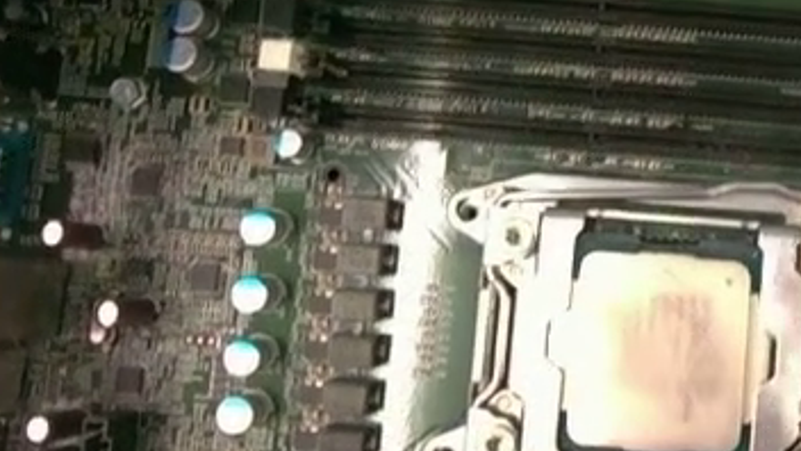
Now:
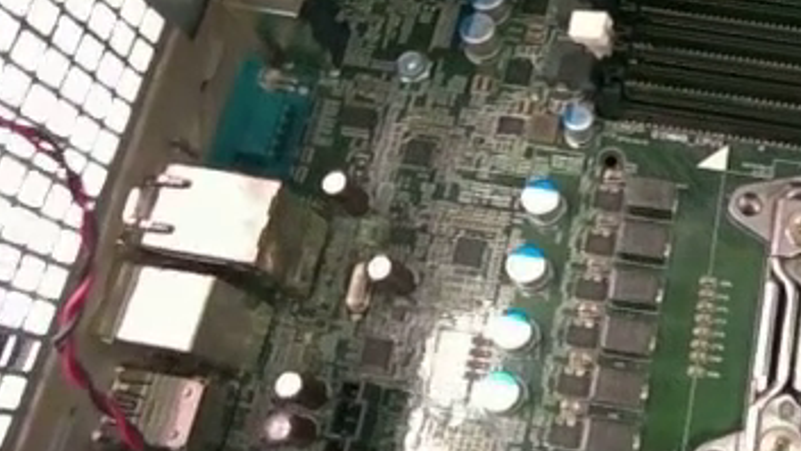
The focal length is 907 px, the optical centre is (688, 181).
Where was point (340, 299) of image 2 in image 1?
[87, 334]
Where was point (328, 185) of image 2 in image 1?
[48, 237]
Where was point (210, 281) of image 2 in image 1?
out of view
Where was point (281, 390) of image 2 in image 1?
[31, 435]
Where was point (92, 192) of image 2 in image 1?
out of view
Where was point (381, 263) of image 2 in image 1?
[109, 308]
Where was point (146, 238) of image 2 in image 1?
out of view
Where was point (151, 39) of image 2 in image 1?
out of view
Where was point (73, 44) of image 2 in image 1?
out of view
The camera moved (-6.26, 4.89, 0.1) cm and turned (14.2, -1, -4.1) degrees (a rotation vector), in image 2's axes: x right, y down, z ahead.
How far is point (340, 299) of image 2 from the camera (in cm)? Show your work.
Same point in image 1: (87, 334)
Lens distortion: too large to triangulate
Estimated depth: about 19.1 cm
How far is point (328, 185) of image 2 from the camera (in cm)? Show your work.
Same point in image 1: (48, 237)
Lens distortion: too large to triangulate
Estimated depth: about 18.8 cm
